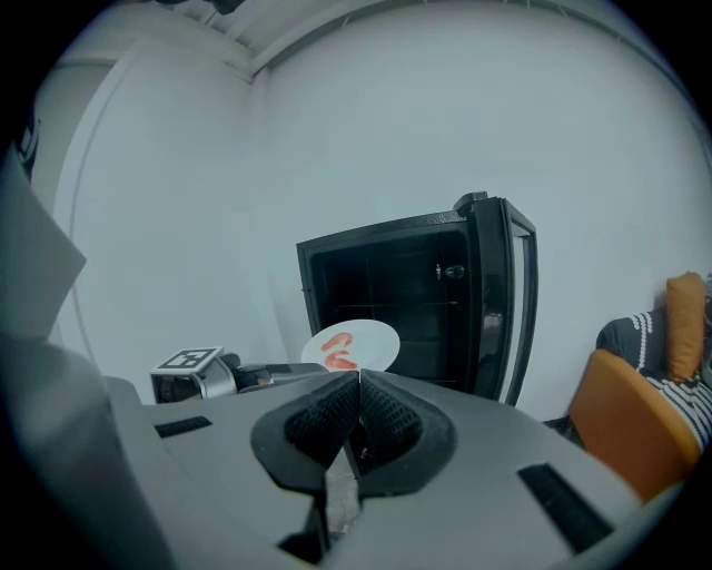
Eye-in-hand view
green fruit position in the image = no green fruit visible
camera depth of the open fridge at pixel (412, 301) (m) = 0.616
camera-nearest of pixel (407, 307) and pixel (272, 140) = pixel (407, 307)
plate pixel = (358, 338)
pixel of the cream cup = not in frame
